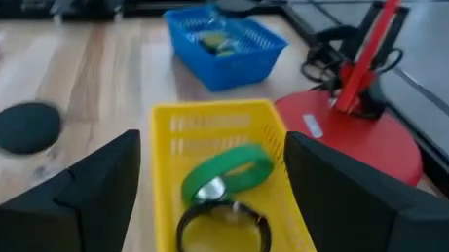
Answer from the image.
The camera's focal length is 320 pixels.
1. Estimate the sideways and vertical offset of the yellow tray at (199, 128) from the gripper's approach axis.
right: 0.2 in, down: 3.4 in
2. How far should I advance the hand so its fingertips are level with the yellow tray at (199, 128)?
6.9 in
